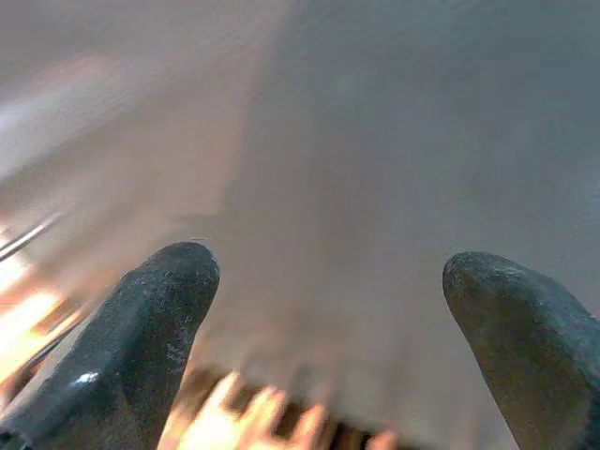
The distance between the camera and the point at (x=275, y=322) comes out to 24.3 cm.
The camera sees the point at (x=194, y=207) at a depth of 20.5 cm.
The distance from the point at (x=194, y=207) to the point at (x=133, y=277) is 13.2 cm.
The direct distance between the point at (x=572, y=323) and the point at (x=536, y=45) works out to 7.4 cm.
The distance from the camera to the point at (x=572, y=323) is 6.3 cm.
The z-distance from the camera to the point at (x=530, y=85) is 10.4 cm.
